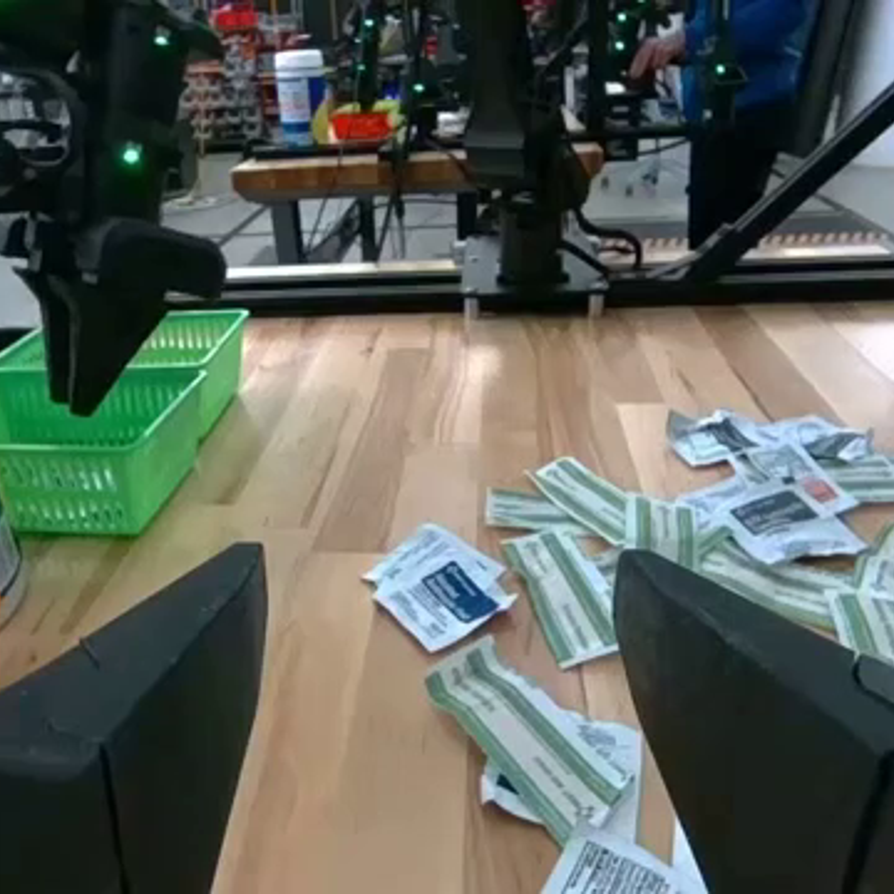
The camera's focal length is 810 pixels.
To touch the green-and-white strip near 567,783, the robot must shift its gripper 5 cm to the right, 14 cm down and 12 cm forward.
For the fingers to line up with the green bin near 93,470, the hand should shift 16 cm to the left.
Along the gripper's pointing direction, the green bin near 93,470 lies ahead of the fingertips by 29 cm.
